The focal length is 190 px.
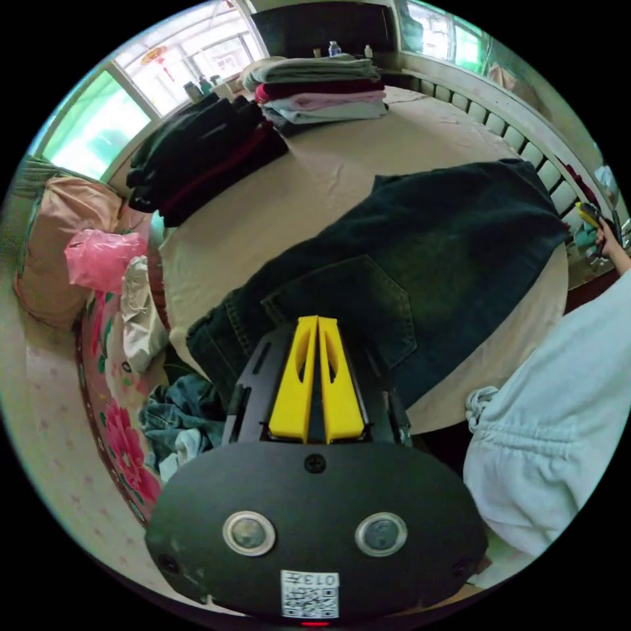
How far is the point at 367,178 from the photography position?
0.327 meters

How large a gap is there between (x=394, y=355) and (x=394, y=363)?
1.1 cm

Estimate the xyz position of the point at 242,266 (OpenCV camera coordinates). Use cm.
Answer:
(-15.2, -10.9, 34.2)

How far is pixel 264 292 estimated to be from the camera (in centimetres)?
27.2

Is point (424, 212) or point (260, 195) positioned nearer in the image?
point (424, 212)

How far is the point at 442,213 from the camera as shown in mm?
246

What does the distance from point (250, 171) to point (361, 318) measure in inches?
19.19

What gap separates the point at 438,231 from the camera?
24.8cm

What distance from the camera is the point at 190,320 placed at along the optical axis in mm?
344

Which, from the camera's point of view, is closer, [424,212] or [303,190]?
[424,212]

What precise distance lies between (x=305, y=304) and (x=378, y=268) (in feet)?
0.399

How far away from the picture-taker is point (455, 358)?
0.233 meters

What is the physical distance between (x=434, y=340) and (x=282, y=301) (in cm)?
23.2

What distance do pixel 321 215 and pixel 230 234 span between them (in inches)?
8.18

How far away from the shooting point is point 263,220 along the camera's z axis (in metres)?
0.352

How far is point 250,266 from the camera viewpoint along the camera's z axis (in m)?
0.338

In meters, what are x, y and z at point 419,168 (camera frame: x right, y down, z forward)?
(0.240, -0.359, 0.306)

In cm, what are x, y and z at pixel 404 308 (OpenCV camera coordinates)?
(12.5, -1.8, 24.9)

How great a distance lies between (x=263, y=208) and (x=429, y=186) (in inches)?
13.55

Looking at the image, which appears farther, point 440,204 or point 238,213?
point 238,213

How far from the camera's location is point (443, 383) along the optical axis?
0.243 m
